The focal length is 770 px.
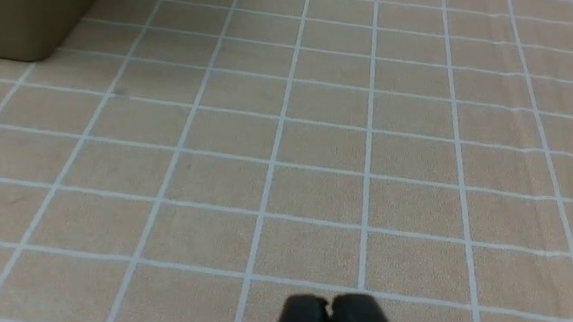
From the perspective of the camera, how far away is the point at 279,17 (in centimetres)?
50.8

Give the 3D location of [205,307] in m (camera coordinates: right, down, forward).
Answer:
(-0.032, 0.059, 0.309)

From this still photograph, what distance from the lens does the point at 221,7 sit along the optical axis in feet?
1.679

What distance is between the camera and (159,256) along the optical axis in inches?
12.97

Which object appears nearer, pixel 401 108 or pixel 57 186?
pixel 57 186

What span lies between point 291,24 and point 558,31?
0.185 m

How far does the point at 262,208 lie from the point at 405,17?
8.88 inches

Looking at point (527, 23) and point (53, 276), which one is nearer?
point (53, 276)

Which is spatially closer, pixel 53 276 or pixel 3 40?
pixel 53 276

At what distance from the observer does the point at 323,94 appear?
0.439m

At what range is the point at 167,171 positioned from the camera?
1.225 ft

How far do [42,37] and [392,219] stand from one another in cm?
21.7

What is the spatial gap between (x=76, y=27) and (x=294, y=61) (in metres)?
0.135

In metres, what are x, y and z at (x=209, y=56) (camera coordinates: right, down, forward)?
(-0.046, -0.063, 0.461)

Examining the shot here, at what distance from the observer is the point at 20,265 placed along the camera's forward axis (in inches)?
12.56

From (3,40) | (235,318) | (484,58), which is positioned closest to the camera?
(235,318)

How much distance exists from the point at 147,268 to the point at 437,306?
0.400 feet

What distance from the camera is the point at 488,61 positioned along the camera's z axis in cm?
48.6

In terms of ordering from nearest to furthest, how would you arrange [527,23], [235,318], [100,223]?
[235,318] → [100,223] → [527,23]

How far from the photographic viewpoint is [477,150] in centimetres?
40.9

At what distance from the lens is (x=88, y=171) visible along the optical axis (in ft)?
1.208

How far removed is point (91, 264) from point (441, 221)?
0.524 feet

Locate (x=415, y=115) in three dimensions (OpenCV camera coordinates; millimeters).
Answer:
(72, -25, 429)
